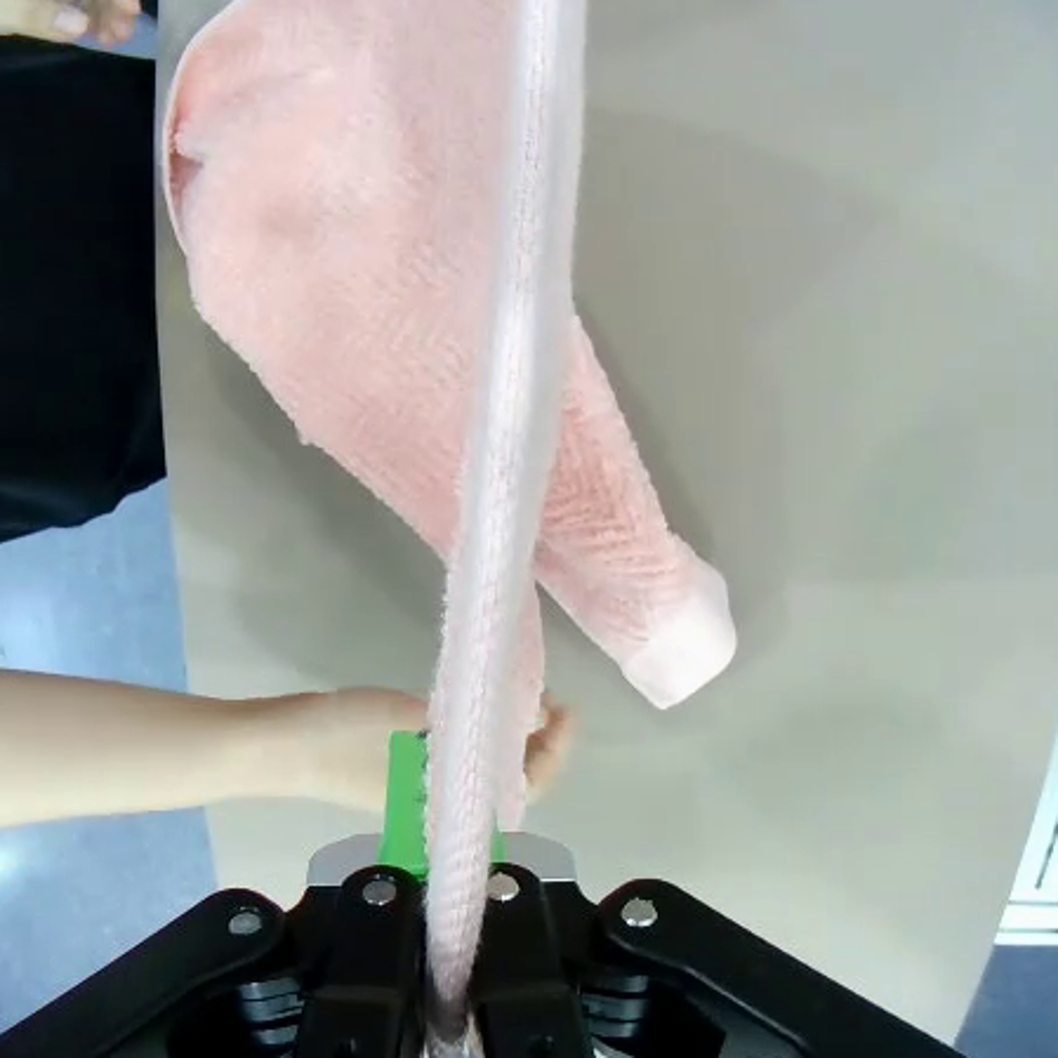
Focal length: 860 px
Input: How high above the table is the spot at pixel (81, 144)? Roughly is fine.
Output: 5 centimeters
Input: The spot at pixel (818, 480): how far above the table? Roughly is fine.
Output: 0 centimeters
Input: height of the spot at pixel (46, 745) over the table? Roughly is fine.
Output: 21 centimeters
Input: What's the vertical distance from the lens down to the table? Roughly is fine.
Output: 48 centimeters
